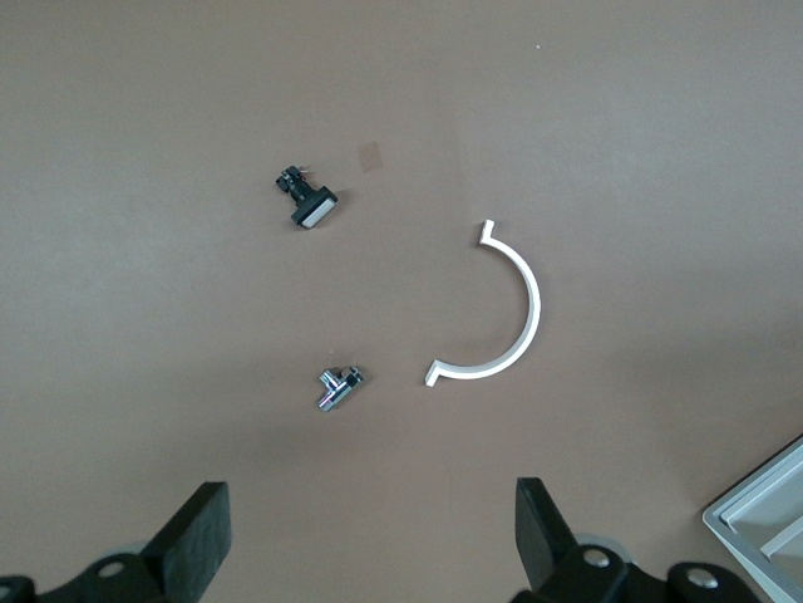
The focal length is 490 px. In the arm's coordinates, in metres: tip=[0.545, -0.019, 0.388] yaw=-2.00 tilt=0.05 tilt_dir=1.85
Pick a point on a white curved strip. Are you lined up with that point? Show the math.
White curved strip: at (442, 369)
Where the gripper would land: (410, 319)
Offset right in the image: about 0.036 m
Offset up in the image: about -0.054 m
Image right, in the arm's axes = (cos(yaw), sin(yaw)) = (cos(-2.00), sin(-2.00)) = (-0.416, -0.909)
Image up, in the arm's axes = (-sin(yaw), cos(yaw)) = (0.909, -0.416)
Move = offset right * image right + offset up * image up = 0.036 * (-0.416, -0.909) + (-0.054) * (0.909, -0.416) = (-0.064, -0.010) m
Goal = tip + move = (0.545, -0.019) + (-0.064, -0.010) = (0.481, -0.029) m
Length of the move = sqrt((-0.064)^2 + (-0.010)^2) = 0.065 m
Lined up (within 0.02 m)? 0.065 >= 0.02, so no
